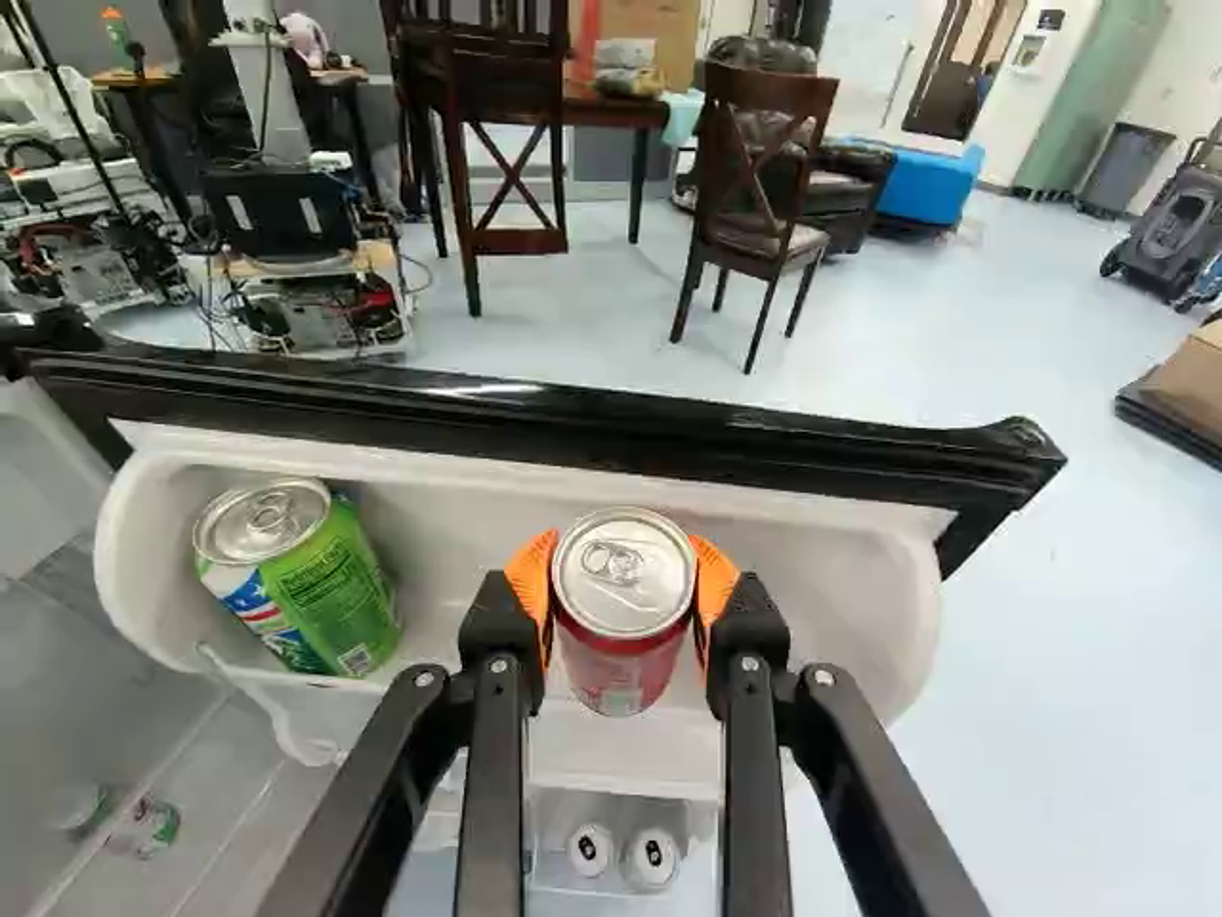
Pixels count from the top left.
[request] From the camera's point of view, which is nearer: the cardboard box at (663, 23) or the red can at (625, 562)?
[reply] The red can
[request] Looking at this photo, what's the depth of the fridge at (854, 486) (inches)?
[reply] 8.6 in
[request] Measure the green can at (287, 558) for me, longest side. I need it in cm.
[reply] 12.1 cm
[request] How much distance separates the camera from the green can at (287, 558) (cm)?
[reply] 19.7 cm
